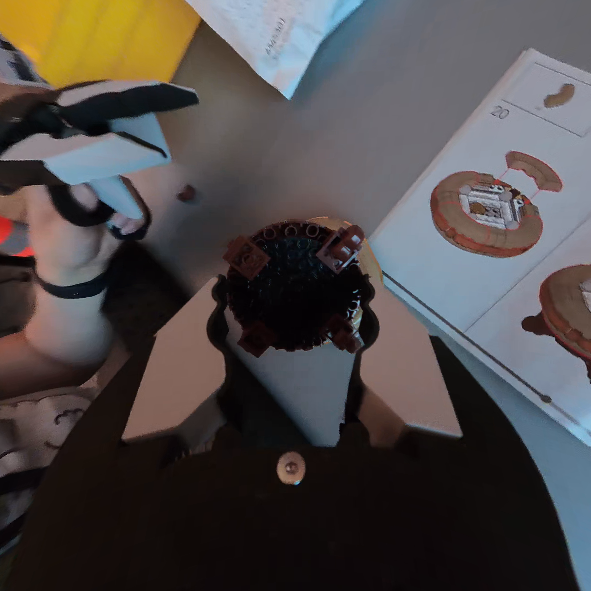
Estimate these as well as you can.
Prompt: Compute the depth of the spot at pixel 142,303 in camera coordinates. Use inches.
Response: 10.7

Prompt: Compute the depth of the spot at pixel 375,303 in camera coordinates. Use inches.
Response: 4.2

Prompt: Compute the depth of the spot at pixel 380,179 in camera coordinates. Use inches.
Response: 7.9

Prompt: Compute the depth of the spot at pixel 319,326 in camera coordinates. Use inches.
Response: 5.7

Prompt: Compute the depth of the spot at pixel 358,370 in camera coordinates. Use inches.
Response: 3.0

